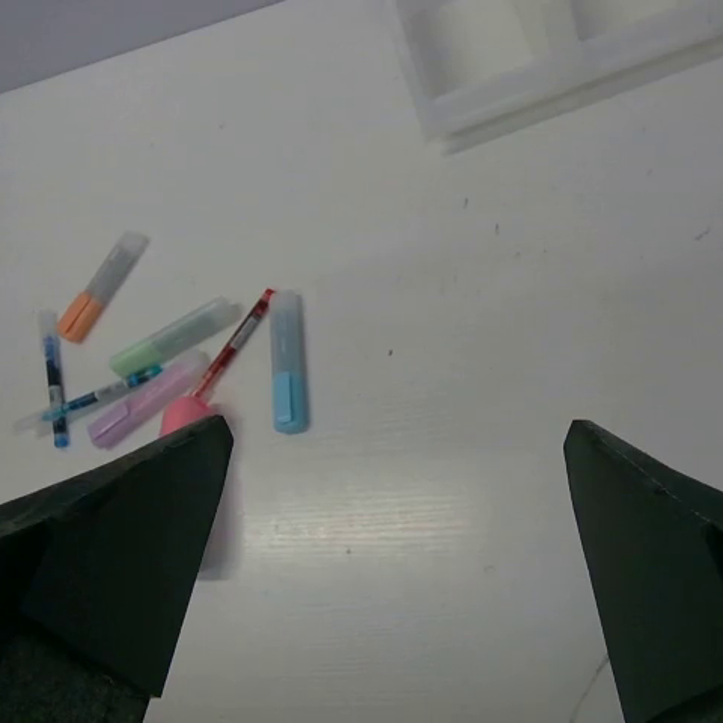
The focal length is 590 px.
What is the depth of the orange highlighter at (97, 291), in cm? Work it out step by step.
Actual size ≈ 11.6 cm
Endpoints: (66, 337), (136, 234)
Size in the image = √((136 − 66)² + (337 − 234)²) = 125 px
Distance from the camera = focal length × actual size ÷ size in the image = 590 × 11.6 ÷ 125 = 54.8 cm
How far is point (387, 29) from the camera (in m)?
0.564
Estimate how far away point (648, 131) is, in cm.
45.3
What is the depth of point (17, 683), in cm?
7.4
